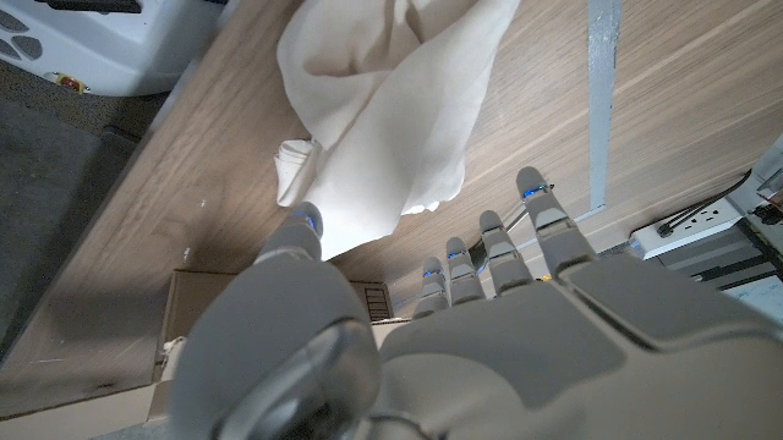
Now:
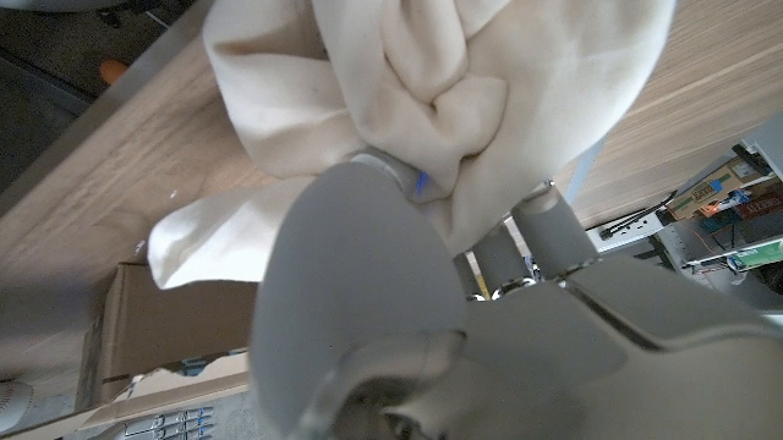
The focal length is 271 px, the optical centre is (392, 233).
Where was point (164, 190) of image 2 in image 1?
[195, 199]
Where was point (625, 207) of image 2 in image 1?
[684, 195]
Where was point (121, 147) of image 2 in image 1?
[160, 164]
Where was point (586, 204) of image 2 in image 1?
[625, 195]
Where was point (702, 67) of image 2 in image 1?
[700, 19]
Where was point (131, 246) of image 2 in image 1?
[180, 253]
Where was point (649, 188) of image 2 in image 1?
[708, 169]
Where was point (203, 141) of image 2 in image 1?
[216, 154]
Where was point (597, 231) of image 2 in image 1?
[654, 228]
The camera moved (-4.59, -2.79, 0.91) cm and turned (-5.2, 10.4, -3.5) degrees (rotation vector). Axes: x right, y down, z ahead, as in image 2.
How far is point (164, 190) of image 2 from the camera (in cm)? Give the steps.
Match in image 1: (195, 199)
Lens distortion: small
With the camera's turn undone = (195, 199) rotated by (5.2, -10.4, 3.5) degrees = (106, 149)
Shift in x = 106 - 164 = -58 px
Pixels from centre = 106 - 392 = -286 px
Depth = (focal length * move right - pixels from centre * move ahead) / shift = (271 * (-4.59) - (-286) * 0.91) / (-58) = (-1243.89 - (-260.26)) / (-58) = -983.63 / (-58) = 17.0 cm
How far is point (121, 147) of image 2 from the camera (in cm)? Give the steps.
Match in image 1: (160, 164)
Lens distortion: small
With the camera's turn undone = (160, 164) rotated by (5.2, -10.4, 3.5) degrees = (54, 100)
Shift in x = 54 - 121 = -67 px
Pixels from centre = 54 - 392 = -338 px
Depth = (focal length * move right - pixels from centre * move ahead) / shift = (271 * (-4.59) - (-338) * 0.91) / (-67) = (-1243.89 - (-307.58)) / (-67) = -936.31 / (-67) = 14.0 cm
